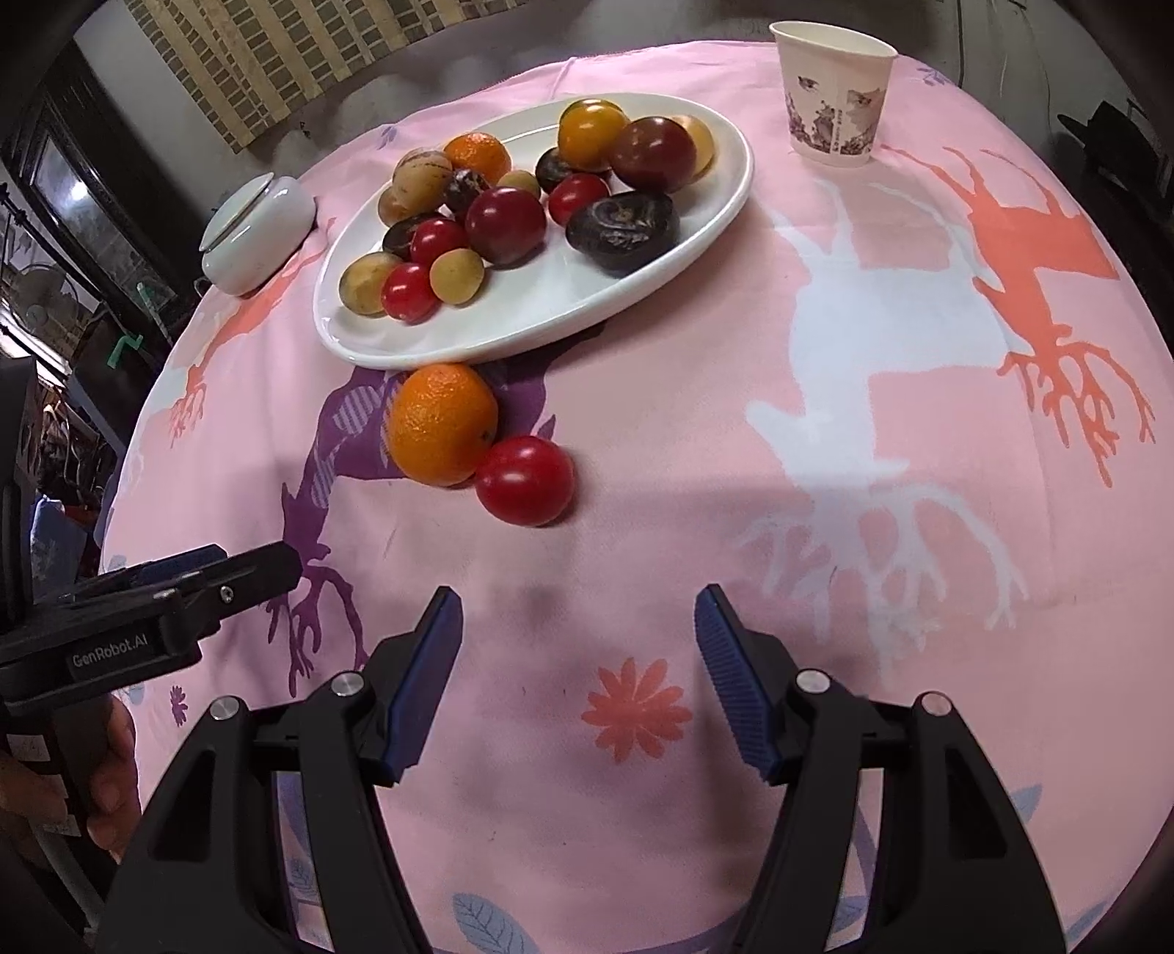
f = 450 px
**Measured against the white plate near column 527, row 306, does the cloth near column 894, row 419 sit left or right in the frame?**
right

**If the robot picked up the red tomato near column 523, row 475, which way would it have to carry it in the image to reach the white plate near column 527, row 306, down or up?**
up

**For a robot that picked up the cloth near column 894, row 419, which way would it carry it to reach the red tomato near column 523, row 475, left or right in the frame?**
left

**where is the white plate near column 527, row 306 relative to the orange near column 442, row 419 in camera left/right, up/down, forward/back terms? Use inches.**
right: 0.9, up: 2.3 and forward: 1.9

